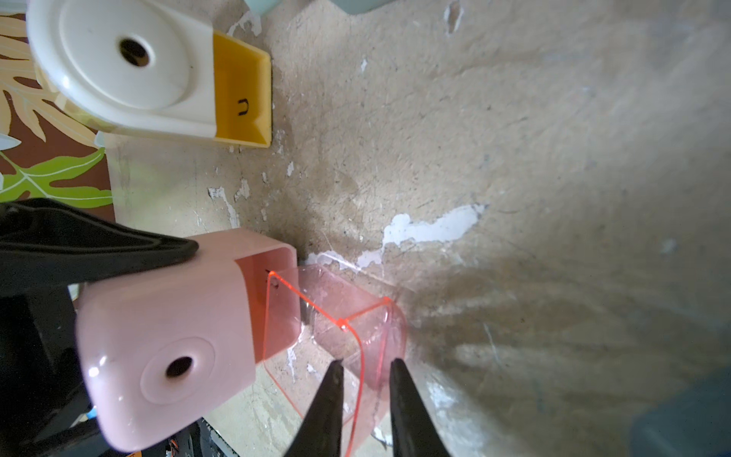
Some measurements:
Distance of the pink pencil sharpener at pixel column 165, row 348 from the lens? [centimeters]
Approx. 8.4 cm
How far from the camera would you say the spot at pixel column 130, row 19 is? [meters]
Approx. 0.090 m
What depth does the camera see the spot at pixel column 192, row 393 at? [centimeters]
Approx. 9.3 cm
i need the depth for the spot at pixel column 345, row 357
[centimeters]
Approx. 13.2 cm
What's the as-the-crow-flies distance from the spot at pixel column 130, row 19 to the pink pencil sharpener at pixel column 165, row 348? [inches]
Approx. 4.2 in
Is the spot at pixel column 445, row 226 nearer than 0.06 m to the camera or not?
No
